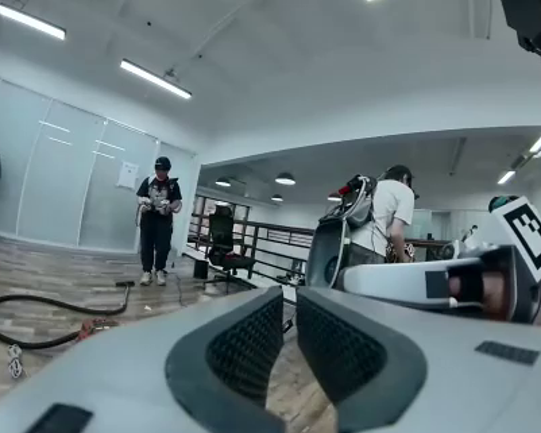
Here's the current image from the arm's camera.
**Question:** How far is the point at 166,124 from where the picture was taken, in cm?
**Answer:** 397.4 centimeters

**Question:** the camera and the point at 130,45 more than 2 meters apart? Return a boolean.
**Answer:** true

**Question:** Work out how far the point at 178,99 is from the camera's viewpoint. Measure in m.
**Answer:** 3.978 meters

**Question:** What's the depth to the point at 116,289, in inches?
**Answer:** 81.6 inches

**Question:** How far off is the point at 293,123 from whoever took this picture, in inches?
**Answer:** 116.8 inches

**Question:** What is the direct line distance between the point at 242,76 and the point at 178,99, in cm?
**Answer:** 162.2 centimeters

